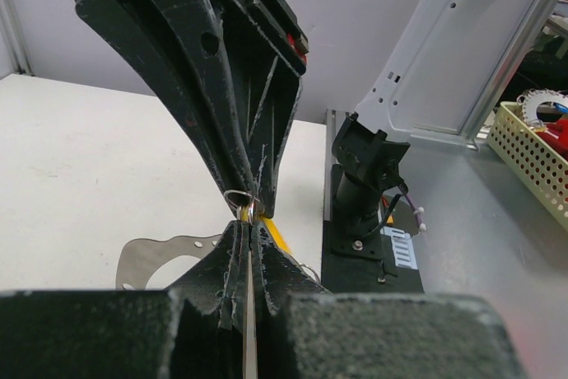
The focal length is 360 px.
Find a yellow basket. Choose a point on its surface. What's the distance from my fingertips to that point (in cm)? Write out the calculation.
Where the fingertips would meet: at (250, 228), depth ≈ 14.9 cm
Yellow basket: at (563, 189), depth ≈ 56.2 cm
Ahead = object depth − fingertip depth = 56.2 − 14.9 = 41.3 cm
Right of the fingertips ≈ 49.5 cm
Down from the fingertips ≈ -1.0 cm
Straight-line distance = √(ahead² + right² + down²) = √(41.3² + 49.5² + (-1.0)²) = 64.5 cm
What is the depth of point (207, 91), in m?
0.15
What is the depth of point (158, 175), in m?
0.56
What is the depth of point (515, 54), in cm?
63.9
